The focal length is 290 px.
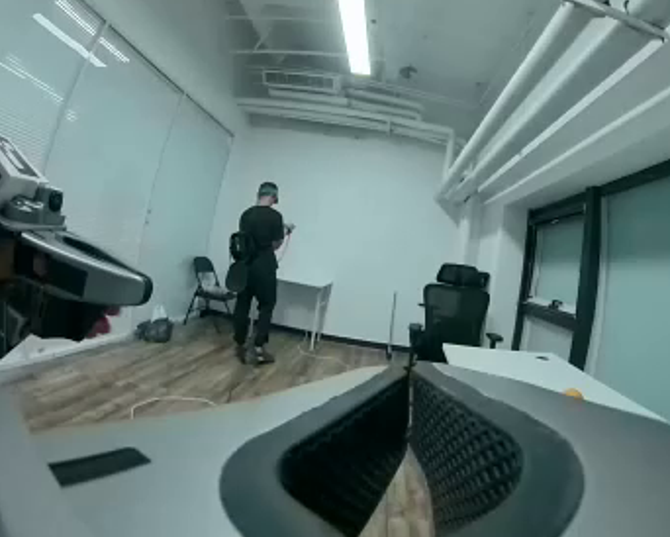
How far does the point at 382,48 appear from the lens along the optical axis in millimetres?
2572

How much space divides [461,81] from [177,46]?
3.01 meters

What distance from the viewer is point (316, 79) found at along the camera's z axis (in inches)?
120.60

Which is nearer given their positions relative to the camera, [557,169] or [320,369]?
[557,169]

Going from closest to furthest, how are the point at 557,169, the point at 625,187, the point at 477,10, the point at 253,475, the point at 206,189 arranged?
1. the point at 253,475
2. the point at 625,187
3. the point at 557,169
4. the point at 477,10
5. the point at 206,189

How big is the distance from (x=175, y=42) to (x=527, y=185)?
339.8 cm

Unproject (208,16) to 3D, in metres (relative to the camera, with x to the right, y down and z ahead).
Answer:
(-1.478, -2.468, 2.421)

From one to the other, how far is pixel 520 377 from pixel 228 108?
13.128 ft

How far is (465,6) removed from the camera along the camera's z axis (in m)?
1.71

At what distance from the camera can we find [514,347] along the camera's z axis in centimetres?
240.1

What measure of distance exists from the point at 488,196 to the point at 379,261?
5.143 feet

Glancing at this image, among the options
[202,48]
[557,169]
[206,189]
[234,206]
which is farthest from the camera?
[234,206]

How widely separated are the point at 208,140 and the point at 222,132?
0.950ft

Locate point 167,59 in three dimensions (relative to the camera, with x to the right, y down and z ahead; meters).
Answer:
(-1.650, -1.787, 2.261)

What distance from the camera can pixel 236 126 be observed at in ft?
12.20

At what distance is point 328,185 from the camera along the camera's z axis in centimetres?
380.1

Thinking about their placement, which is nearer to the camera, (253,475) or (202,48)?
(253,475)

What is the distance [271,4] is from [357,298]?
11.320 feet

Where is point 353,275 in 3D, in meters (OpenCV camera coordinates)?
(0.229, 0.089, 3.789)

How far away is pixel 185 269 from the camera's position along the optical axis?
3.52m

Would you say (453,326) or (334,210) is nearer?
(453,326)

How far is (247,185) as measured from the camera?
3933 mm

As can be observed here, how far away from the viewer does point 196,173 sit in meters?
3.30
